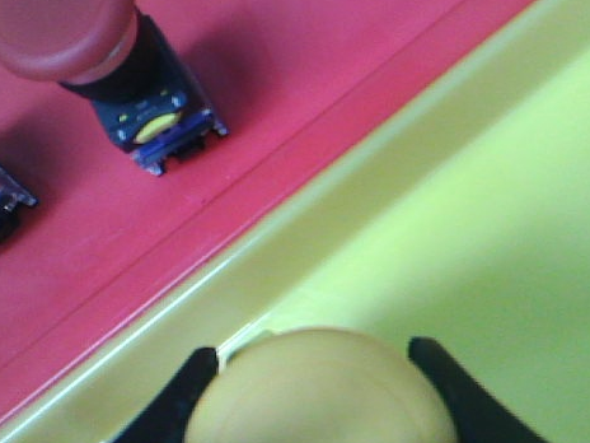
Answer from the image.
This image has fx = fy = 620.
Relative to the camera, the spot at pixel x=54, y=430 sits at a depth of 0.189 meters.
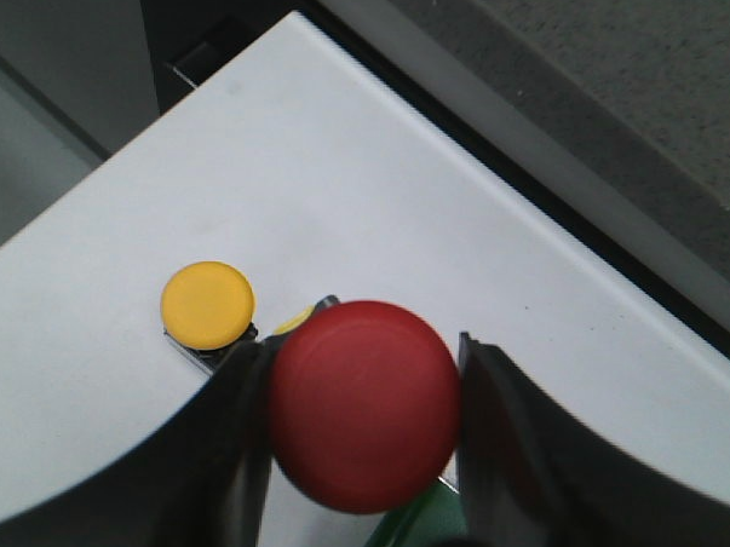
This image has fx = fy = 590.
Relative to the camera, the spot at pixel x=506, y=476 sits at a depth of 0.090 meters.
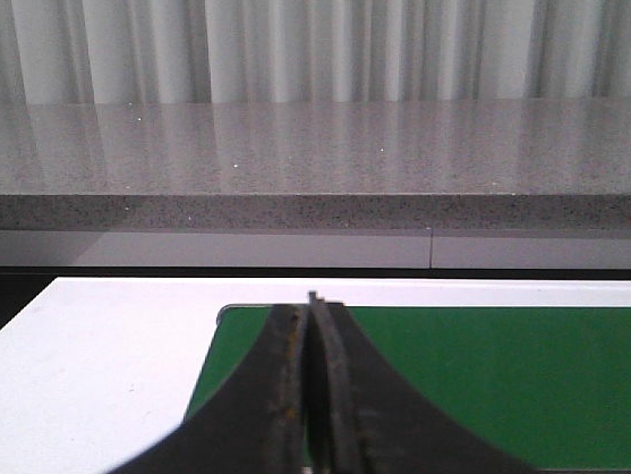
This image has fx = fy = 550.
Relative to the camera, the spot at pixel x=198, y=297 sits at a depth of 0.575 meters.
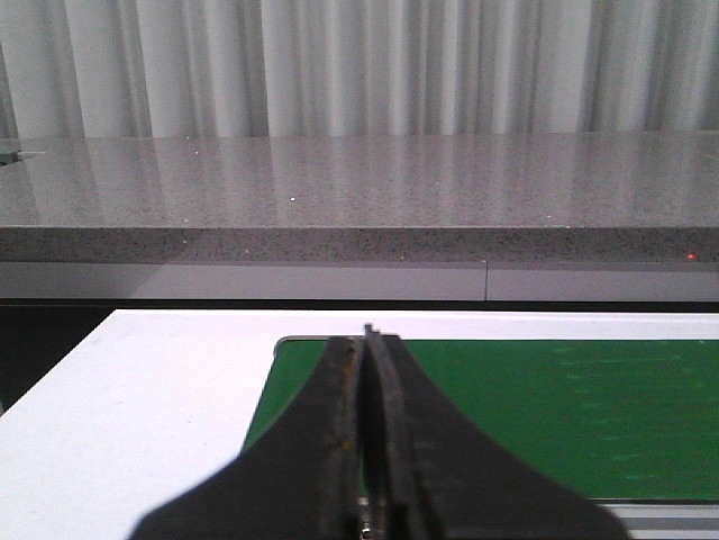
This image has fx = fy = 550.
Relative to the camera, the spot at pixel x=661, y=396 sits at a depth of 0.335 meters.
